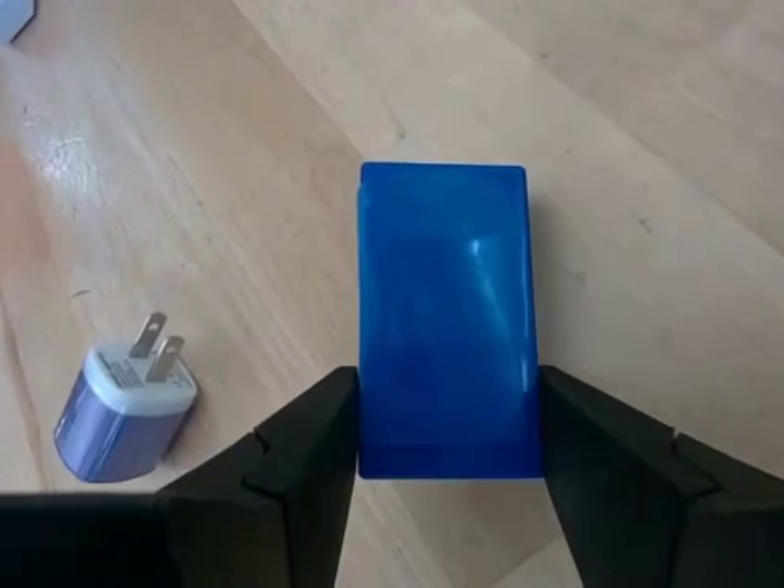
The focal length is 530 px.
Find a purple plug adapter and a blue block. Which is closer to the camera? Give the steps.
Purple plug adapter: pixel (124, 412), depth ≈ 15.8 cm
Blue block: pixel (448, 319), depth ≈ 10.1 cm
Depths: 10.1 < 15.8
Closer: blue block
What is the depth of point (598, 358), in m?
0.11
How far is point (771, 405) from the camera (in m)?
0.09
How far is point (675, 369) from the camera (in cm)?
10.2
